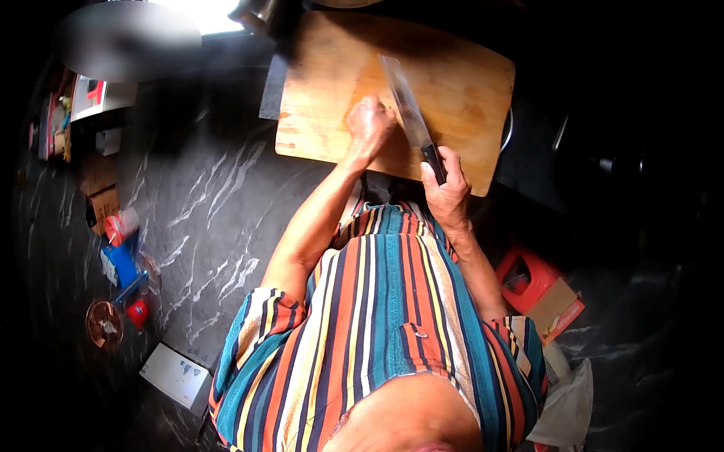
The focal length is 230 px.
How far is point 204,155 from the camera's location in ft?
4.01

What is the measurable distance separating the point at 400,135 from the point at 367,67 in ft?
0.48

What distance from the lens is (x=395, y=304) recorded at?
0.774ft

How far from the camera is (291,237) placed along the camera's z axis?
0.31 metres

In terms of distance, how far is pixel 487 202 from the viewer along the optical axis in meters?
1.28

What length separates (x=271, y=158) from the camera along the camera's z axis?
1192mm

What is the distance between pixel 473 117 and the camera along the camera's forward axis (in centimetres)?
37.2

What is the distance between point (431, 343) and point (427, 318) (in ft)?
0.12

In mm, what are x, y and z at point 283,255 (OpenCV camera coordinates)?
(-105, 39, 299)

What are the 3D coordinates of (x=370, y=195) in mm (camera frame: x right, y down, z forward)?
(52, -170, 1272)

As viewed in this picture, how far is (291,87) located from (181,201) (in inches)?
63.46

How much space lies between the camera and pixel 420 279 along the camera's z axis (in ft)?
0.94

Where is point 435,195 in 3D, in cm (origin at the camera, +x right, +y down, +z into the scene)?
(10.7, -4.5, 32.3)

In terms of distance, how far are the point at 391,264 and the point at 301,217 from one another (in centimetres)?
13.7

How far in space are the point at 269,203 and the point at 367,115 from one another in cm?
115.8

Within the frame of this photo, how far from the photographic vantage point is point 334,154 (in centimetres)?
42.2

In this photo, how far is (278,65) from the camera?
1.198 feet

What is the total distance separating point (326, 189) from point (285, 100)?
0.22 metres
